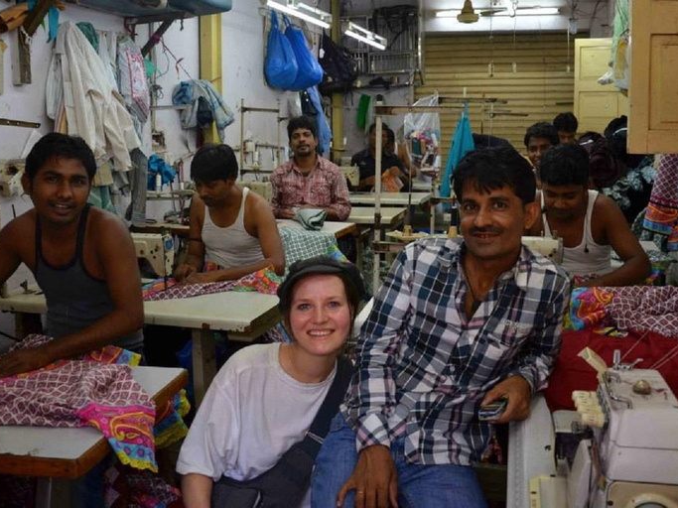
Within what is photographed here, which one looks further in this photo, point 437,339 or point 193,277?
point 193,277

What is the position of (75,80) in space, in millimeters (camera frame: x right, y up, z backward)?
(-1477, 973, -4140)

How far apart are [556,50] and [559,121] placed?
14.6 ft

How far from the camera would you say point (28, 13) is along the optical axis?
12.6ft

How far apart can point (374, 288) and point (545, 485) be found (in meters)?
2.51

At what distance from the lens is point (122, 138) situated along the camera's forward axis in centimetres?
427

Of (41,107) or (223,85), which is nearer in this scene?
(41,107)

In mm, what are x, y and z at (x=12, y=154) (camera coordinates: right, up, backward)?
(-1730, 528, -3904)

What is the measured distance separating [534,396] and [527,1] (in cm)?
893

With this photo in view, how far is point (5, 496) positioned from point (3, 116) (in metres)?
2.29

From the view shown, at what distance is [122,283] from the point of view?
2.35 m

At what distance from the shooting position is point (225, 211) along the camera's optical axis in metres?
3.62

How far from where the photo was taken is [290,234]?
13.6ft

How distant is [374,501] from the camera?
5.28 feet

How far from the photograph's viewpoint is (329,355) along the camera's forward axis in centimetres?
177

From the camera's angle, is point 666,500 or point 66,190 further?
point 66,190

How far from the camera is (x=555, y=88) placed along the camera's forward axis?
9.95m

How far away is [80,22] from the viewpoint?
4444 mm

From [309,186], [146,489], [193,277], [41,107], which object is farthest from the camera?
[309,186]

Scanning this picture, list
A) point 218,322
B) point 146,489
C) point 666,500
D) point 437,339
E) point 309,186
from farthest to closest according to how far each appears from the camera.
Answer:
point 309,186 > point 218,322 > point 146,489 > point 437,339 > point 666,500

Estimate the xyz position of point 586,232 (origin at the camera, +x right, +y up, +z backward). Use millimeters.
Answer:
(1018, 88, -3051)

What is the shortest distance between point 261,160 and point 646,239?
4.32 m

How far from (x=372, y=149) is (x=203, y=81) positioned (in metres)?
3.01
